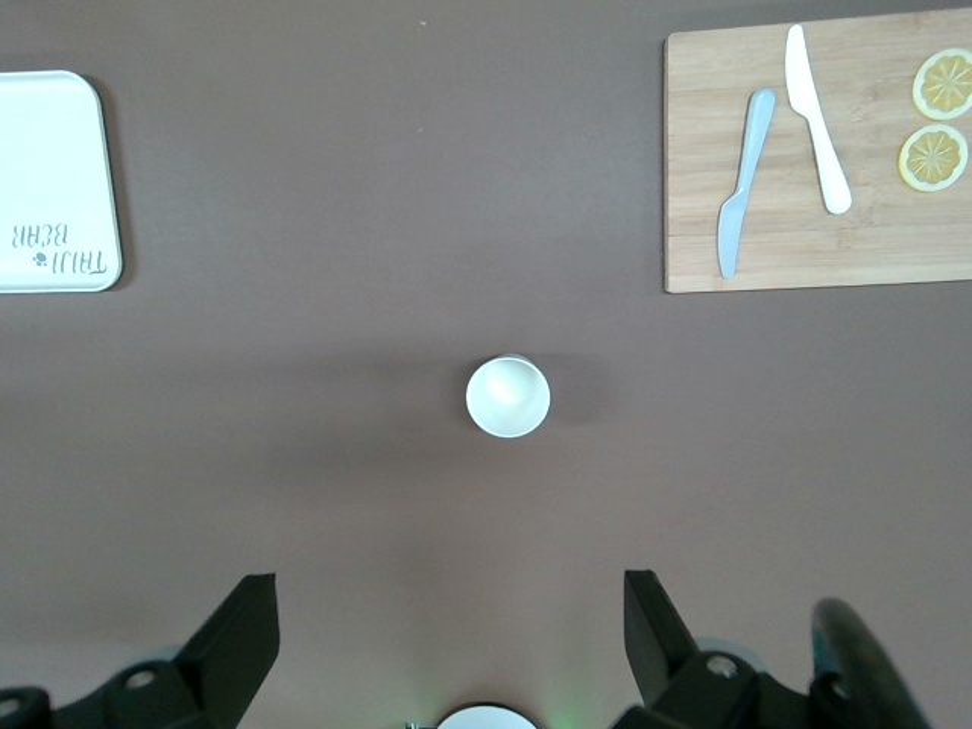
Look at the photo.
Query: What's the approach-axis offset to the white cup @ (x=508, y=394) from the fingertips?
Result: about 383 millimeters
Query: what's the side-to-side gap from the fingers to the white cup @ (x=508, y=394)
Result: 31 millimeters right
